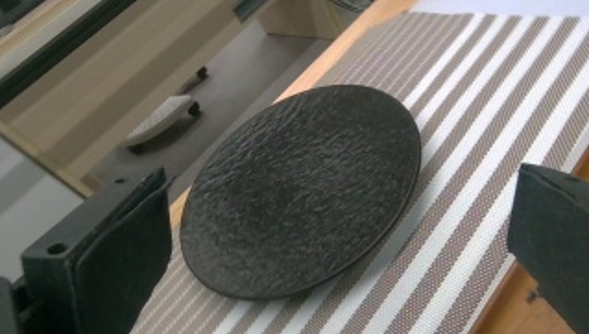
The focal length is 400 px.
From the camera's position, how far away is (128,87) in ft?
4.200

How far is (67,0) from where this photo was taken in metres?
1.072

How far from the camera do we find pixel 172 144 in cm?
181.0

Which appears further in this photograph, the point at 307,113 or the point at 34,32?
the point at 34,32

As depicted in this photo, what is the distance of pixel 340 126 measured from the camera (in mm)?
344

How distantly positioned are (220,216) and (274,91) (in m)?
1.420

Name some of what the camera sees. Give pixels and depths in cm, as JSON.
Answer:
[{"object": "plate", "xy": [301, 189], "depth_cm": 32.4}]

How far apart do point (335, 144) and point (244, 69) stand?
1.730m

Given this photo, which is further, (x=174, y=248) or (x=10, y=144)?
(x=10, y=144)

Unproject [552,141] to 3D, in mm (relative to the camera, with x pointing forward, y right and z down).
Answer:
(255, 166, -17)

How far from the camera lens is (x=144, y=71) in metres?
1.296

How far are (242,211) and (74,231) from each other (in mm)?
267

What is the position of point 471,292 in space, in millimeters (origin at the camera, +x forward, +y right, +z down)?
(219, 97, 69)

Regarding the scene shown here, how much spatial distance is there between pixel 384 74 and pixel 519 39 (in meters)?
0.116

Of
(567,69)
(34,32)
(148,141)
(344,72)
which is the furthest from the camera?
(148,141)

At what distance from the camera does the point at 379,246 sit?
0.264m

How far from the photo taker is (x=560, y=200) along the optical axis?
0.254 feet

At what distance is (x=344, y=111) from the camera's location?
0.350 m
